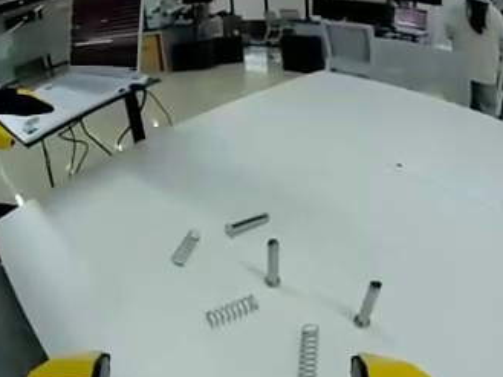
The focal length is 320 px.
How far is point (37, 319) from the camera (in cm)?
32.1
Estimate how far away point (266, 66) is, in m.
4.612
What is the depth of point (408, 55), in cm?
104.1
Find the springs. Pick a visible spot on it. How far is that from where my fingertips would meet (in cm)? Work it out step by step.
Where the fingertips would meet: at (232, 366), depth ≈ 12.5 cm
Springs: at (231, 310), depth ≈ 31.9 cm
Forward = object depth − fingertip depth = 31.9 − 12.5 = 19.4 cm
Right of the fingertips ≈ 0.5 cm
Down from the fingertips ≈ 3.1 cm
Straight-line distance = √(forward² + right² + down²) = √(19.4² + 0.5² + 3.1²) = 19.7 cm
